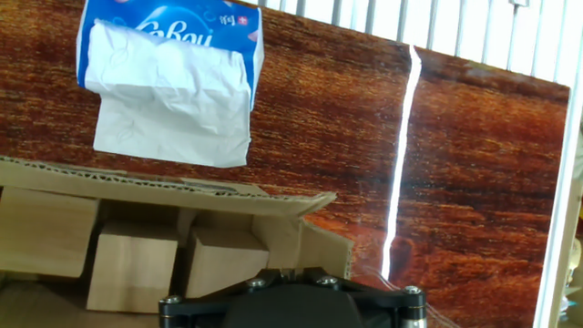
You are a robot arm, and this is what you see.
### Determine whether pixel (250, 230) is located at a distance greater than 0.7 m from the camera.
No

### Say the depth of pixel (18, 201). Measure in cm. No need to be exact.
Around 30 cm.

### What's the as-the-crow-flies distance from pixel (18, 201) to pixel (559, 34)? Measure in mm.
Around 639 mm, point to point.

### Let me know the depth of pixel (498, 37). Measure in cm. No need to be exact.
51 cm from the camera.

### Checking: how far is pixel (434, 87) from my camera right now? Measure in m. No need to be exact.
Depth: 0.49 m.

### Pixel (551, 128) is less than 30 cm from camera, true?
No

